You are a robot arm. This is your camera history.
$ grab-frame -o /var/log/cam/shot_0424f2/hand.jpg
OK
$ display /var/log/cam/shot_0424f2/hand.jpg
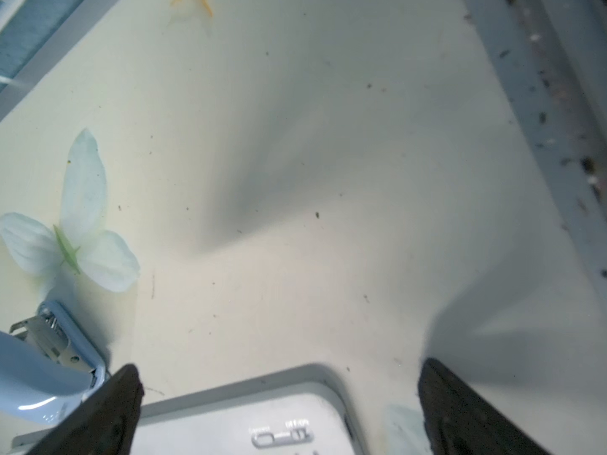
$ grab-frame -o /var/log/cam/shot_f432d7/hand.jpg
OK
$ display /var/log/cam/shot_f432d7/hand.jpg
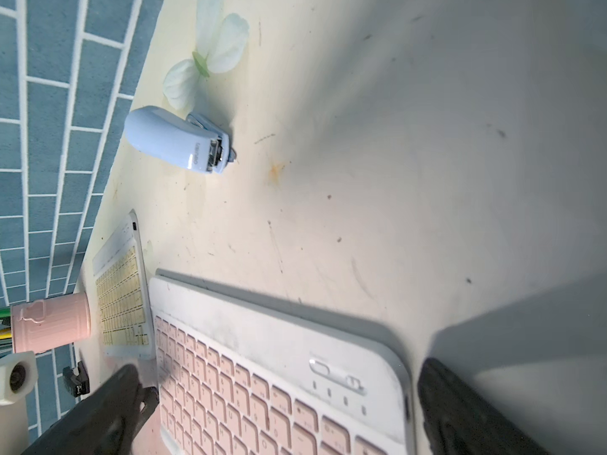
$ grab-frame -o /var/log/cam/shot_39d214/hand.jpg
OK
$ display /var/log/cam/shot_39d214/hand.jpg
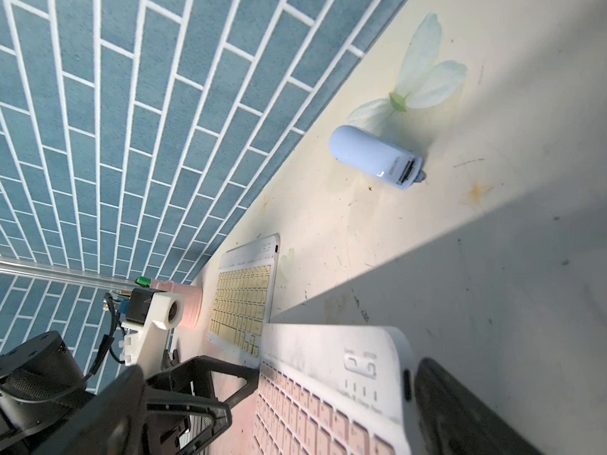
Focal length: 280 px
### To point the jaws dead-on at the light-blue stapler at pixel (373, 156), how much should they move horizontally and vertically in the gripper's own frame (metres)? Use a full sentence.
Relative to where the gripper currently aims, the light-blue stapler at pixel (373, 156) lies 0.064 metres right and 0.034 metres up.

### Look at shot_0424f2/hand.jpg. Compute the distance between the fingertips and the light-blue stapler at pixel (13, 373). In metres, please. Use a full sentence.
The light-blue stapler at pixel (13, 373) is located 0.123 metres from the end effector's fingertips.

